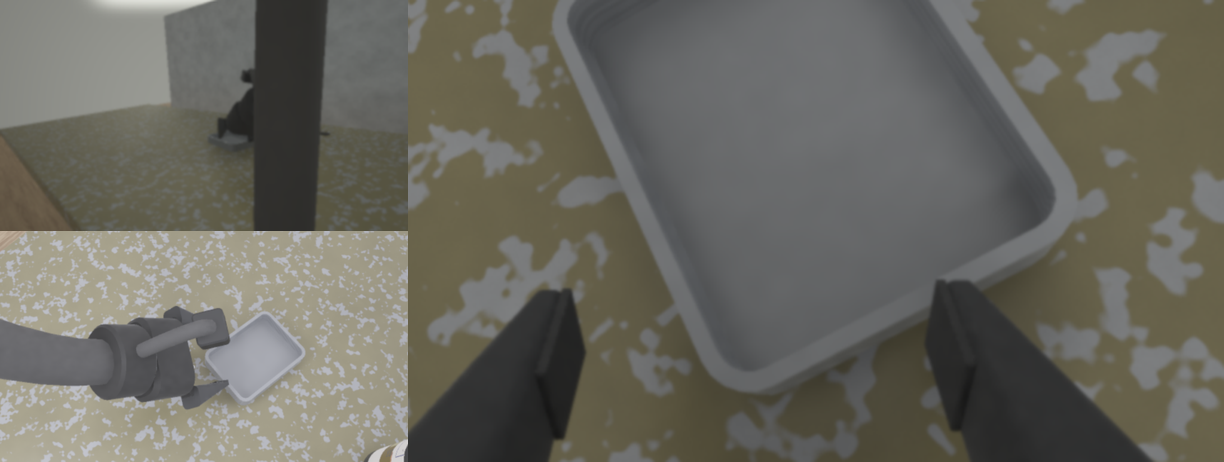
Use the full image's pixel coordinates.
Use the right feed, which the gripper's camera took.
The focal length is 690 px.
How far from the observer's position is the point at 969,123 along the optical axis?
168mm

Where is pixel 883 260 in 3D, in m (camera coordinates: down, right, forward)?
(0.007, 0.015, 0.162)

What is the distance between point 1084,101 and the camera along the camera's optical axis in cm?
17.0

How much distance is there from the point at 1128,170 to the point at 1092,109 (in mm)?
16

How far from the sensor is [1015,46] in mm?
175

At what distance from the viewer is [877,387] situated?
6.22 inches

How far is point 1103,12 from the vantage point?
17.5 centimetres

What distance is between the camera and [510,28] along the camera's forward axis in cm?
19.7

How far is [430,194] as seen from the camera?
0.186 meters

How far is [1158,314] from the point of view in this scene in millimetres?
155

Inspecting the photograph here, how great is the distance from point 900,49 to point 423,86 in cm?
13.8

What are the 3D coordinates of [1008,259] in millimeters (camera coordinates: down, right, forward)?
(6, 38, 142)
